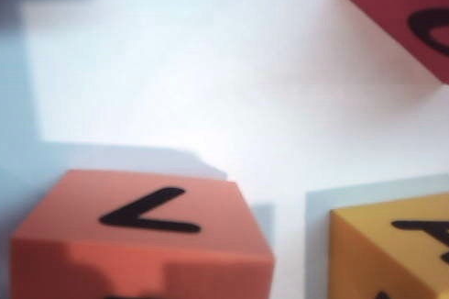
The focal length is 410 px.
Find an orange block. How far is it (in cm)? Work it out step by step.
Location: (142, 271)
Edge pixels: (11, 277), (270, 277)
Span in the image = 270 - 11 = 259 px
Real span ≈ 4.6 cm
Distance = focal length × real span / span in the image = 410 × 4.6 / 259 = 7.3 cm
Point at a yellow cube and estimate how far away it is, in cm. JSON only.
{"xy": [396, 251], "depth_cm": 11.2}
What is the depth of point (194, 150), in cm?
12.6
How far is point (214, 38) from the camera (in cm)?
11.8
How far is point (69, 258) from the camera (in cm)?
7.2
